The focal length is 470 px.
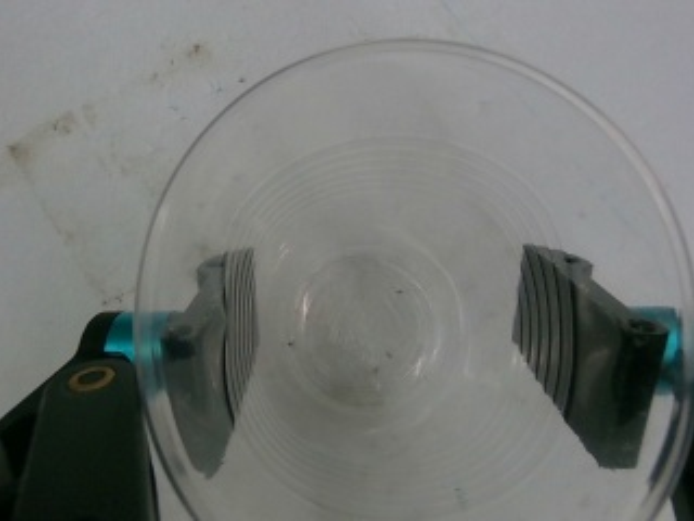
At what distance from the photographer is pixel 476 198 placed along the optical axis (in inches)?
6.27

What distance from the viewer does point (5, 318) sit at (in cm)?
14.2

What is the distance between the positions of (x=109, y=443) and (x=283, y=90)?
0.446 feet

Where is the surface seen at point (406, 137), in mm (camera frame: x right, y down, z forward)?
(20, -42, 163)

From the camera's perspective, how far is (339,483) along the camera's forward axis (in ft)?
0.458

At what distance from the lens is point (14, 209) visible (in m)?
0.149

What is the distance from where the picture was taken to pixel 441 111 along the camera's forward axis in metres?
0.165

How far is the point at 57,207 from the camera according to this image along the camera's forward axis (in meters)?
0.150

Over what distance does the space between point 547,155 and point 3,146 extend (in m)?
0.184

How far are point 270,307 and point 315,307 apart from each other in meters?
0.014

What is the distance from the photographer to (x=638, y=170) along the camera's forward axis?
0.168 meters

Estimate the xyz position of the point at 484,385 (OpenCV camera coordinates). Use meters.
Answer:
(0.043, 0.039, 0.148)

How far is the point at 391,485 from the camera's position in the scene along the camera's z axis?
14.0cm

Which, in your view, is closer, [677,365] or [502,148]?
[677,365]

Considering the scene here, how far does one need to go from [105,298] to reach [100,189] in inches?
1.42

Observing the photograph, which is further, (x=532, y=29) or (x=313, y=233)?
(x=532, y=29)

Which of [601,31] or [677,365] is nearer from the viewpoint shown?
[677,365]
